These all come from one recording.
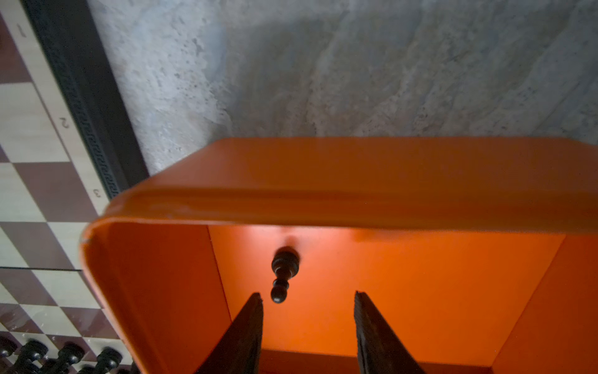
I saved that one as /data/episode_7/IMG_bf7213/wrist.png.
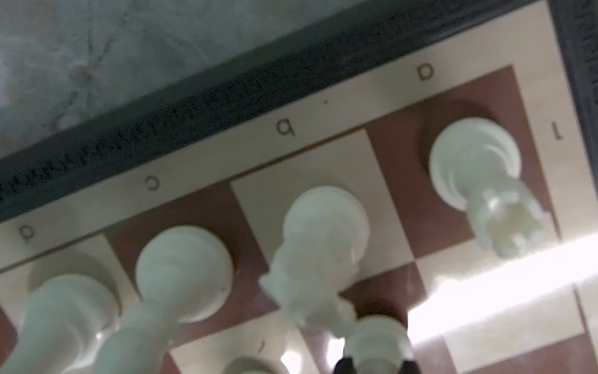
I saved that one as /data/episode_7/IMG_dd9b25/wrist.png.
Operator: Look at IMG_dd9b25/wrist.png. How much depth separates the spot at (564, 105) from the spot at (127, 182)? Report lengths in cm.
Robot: 2.1 cm
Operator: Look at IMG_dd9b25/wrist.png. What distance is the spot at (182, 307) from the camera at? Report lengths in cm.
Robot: 9.8 cm
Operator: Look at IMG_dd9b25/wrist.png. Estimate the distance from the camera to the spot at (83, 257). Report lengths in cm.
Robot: 11.4 cm
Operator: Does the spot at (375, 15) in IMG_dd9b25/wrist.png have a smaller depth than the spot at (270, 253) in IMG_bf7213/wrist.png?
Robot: Yes
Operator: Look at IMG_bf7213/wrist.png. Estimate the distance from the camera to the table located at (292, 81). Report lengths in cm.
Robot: 8.9 cm
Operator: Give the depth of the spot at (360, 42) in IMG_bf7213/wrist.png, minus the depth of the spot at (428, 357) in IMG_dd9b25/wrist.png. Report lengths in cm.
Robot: -3.0 cm
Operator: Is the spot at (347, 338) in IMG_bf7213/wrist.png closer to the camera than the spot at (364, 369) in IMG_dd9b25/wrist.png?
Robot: No
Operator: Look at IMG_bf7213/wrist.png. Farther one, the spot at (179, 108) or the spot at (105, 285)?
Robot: The spot at (179, 108)
